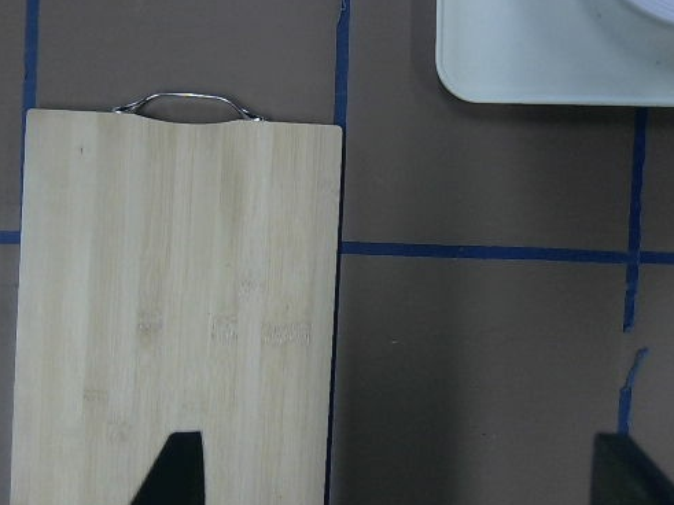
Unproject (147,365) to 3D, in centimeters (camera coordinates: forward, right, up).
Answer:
(49.2, -14.6, -8.7)

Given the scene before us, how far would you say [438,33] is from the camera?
1.612 ft

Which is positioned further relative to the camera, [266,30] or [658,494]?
[266,30]

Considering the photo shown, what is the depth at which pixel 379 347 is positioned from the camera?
50.8 cm

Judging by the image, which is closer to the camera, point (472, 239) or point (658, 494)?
point (658, 494)

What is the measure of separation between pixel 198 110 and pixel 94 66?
8.8 centimetres

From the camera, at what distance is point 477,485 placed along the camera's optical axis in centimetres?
51.5

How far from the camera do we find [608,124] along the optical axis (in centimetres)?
50.7

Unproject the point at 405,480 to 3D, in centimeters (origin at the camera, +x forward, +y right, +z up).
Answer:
(51.3, 5.5, -18.2)

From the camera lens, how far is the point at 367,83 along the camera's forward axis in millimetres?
499

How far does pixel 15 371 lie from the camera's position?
0.488 meters

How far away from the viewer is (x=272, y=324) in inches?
19.44

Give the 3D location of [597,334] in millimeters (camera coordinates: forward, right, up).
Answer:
(511, 208, -65)

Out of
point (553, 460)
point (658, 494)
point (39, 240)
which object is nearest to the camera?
point (658, 494)

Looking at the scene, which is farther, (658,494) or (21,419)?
(21,419)

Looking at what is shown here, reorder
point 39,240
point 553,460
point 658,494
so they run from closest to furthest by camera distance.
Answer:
point 658,494 < point 39,240 < point 553,460

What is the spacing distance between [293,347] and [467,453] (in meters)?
0.164

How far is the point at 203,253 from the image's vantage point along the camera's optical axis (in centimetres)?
48.9

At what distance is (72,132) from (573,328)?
1.377 ft

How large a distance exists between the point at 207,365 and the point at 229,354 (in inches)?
0.74

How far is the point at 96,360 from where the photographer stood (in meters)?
0.490

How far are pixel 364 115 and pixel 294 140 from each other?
2.35 inches

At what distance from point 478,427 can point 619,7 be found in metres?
0.353
